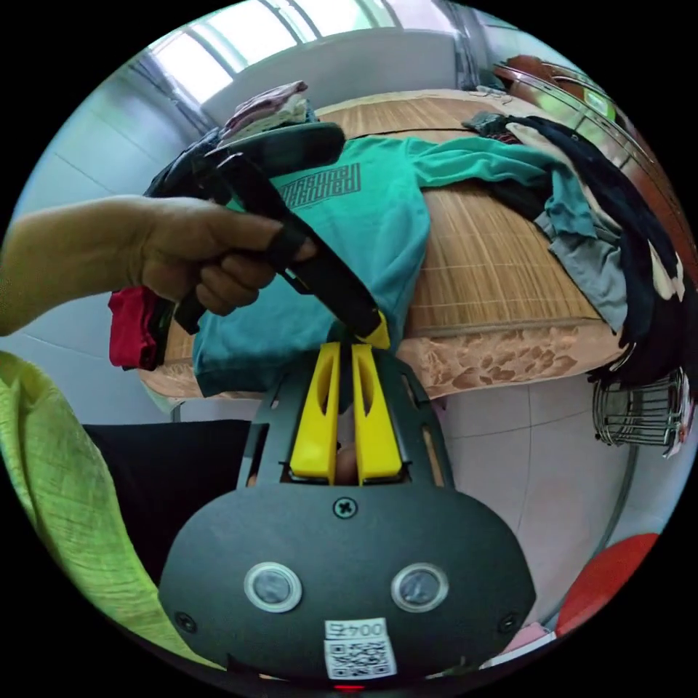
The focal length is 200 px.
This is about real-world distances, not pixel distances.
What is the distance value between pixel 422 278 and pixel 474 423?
2.213 ft

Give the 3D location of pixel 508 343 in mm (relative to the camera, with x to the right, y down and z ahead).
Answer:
(222, -15, 239)

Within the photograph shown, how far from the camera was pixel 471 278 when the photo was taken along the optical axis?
0.843 ft

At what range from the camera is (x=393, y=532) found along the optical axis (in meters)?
0.039

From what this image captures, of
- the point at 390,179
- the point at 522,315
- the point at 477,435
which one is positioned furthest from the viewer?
the point at 477,435

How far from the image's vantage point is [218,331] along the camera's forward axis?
361mm

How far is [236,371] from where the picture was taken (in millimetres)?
345

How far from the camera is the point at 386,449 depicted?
0.065m

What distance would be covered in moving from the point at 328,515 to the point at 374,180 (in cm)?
52.2

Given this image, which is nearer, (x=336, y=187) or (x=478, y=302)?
(x=478, y=302)

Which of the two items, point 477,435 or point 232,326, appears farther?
point 477,435

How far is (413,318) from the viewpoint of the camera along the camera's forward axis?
26.9 centimetres

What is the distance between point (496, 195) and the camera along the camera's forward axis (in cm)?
26.4

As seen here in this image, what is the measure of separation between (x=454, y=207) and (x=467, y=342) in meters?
0.259

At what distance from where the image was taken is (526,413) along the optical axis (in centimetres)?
62.6

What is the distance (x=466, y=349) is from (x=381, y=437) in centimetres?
24.2

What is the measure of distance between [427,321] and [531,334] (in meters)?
0.162

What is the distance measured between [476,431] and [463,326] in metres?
0.642

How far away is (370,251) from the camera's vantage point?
30.5 cm

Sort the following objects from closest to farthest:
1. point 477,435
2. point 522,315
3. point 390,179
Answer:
point 522,315 → point 390,179 → point 477,435

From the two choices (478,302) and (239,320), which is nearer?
(478,302)

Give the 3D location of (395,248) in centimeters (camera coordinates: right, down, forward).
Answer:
(6.4, -15.8, 27.6)

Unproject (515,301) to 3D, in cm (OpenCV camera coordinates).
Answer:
(23.5, -7.6, 23.1)
